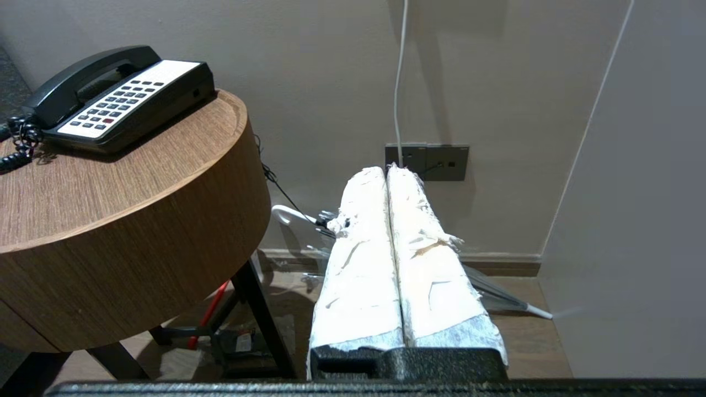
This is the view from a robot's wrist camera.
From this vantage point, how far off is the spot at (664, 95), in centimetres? about 48.2 centimetres
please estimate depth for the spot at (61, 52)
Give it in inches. about 27.1 inches
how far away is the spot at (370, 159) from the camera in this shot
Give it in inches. about 31.5 inches
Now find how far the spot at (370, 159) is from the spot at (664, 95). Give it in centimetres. about 50.9 centimetres
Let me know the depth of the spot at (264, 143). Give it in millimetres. about 794 millimetres
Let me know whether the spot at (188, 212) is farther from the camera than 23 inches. no
